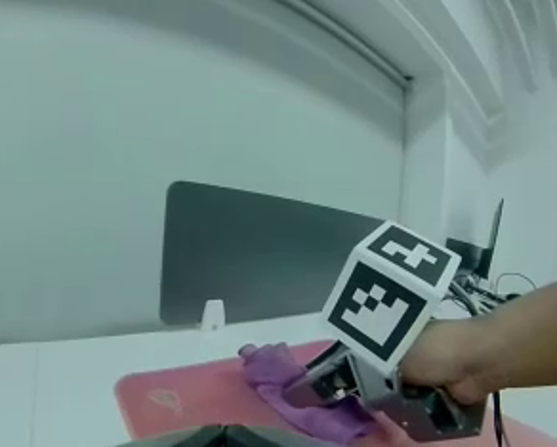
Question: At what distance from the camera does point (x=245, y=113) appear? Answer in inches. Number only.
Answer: 32.7

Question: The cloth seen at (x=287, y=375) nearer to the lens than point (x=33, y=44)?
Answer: Yes.

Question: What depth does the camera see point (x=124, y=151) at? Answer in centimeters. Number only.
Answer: 61.0

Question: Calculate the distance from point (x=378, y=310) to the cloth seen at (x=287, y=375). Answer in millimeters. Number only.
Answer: 150

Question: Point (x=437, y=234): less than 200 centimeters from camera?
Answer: Yes.

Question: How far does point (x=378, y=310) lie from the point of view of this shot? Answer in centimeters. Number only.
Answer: 17.9

